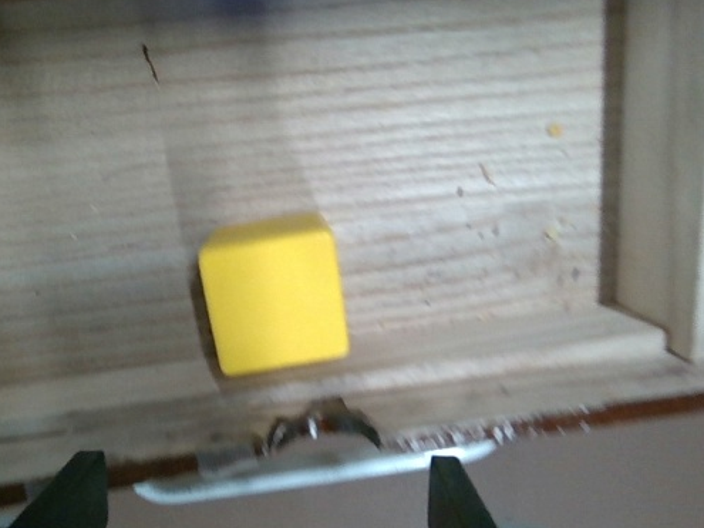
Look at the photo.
Query: Q: how far are the fingertips from the yellow block?
Result: 0.079 meters
